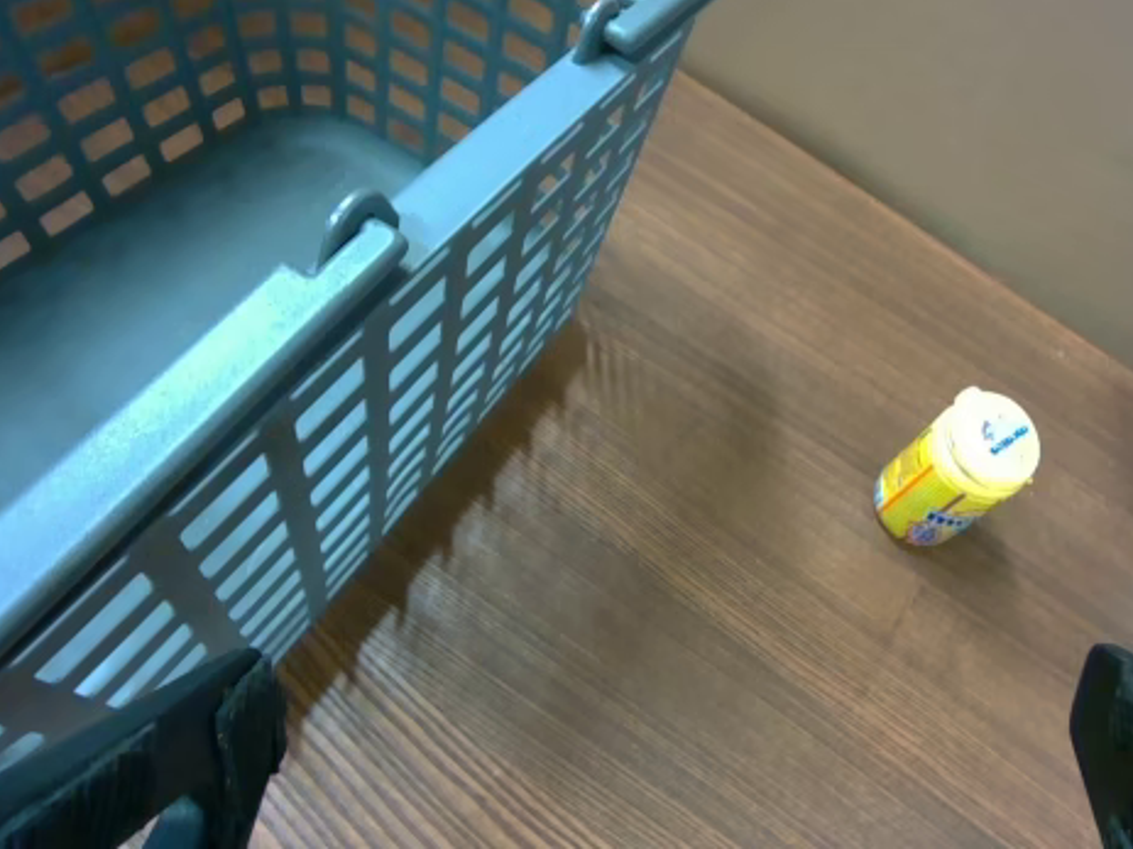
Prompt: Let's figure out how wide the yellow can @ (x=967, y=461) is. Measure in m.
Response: roughly 0.052 meters

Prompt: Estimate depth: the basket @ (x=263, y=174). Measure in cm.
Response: roughly 46.6 centimeters

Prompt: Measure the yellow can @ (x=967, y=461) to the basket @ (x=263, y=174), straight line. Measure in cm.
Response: roughly 43.3 centimeters

